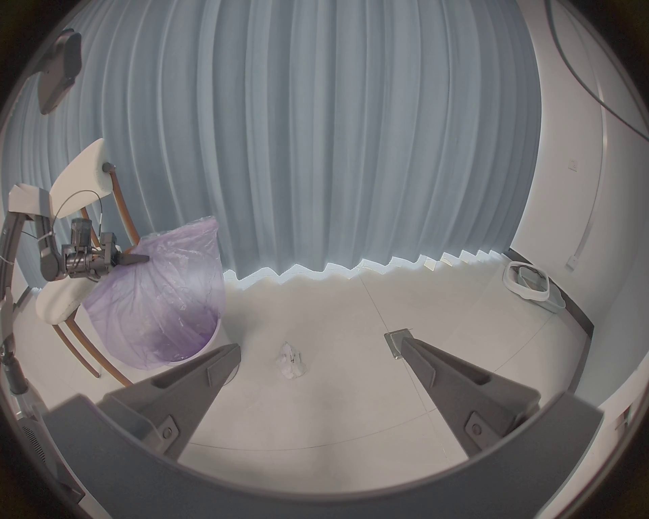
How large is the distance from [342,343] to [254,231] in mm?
655

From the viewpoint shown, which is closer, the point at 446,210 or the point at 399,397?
the point at 399,397

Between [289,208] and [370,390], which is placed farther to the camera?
[289,208]

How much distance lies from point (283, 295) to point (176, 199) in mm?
656

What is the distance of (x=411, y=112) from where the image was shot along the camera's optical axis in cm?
56.8

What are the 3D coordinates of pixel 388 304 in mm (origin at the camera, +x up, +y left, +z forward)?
(-204, -301, 774)

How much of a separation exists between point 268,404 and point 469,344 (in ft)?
2.605

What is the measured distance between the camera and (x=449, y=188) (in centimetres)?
76.8

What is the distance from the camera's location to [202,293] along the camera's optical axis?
0.370 m

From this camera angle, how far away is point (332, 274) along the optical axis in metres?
0.968

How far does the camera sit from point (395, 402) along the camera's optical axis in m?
0.427

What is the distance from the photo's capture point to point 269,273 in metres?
0.971

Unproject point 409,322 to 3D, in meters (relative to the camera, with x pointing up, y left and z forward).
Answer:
(-0.262, -0.370, 0.684)

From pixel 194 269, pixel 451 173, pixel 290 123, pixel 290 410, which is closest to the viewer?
pixel 194 269

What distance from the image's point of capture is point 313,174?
664 millimetres

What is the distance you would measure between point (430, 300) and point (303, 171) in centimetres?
84.8

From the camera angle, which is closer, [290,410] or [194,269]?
[194,269]

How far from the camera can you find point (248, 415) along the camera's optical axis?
394 mm

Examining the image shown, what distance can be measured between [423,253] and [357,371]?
0.804m

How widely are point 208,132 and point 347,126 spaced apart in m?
0.541

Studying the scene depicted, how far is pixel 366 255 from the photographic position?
973mm

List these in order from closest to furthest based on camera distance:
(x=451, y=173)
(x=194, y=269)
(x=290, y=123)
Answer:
(x=194, y=269), (x=290, y=123), (x=451, y=173)

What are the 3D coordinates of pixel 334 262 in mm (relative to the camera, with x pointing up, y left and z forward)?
(-5, -60, 948)
